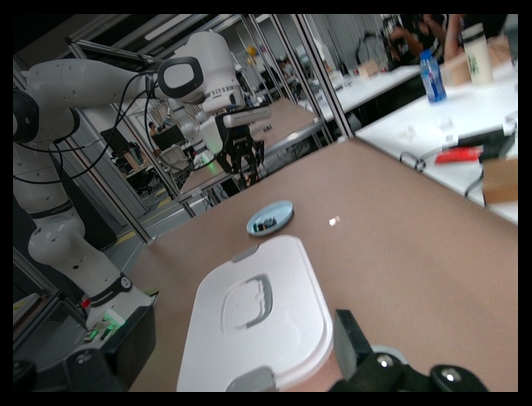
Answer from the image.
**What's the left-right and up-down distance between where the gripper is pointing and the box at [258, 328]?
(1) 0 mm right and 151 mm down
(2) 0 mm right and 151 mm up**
1

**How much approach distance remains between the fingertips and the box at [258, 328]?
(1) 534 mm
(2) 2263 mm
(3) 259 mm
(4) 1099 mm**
3

